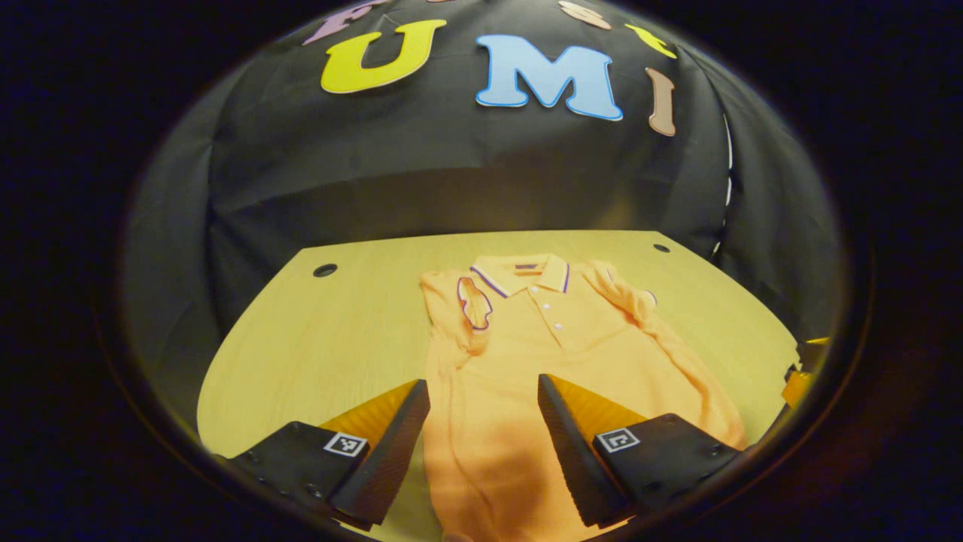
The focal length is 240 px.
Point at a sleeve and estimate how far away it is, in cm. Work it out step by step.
Position in the image: (456, 302)
Opposite edges: (431, 320), (489, 301)
Apparent size = sqrt((489 - 431)^2 + (320 - 301)^2) = 61 px
True size: about 8.6 cm
Depth = focal length * true size / apparent size = 240 * 8.6 / 61 = 33.8 cm
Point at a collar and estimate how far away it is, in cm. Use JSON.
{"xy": [496, 268], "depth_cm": 43.3}
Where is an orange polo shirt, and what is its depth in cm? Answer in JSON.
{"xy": [536, 315], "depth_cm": 33.6}
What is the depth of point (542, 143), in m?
0.48
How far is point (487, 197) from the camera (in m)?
0.56
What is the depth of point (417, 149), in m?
0.47
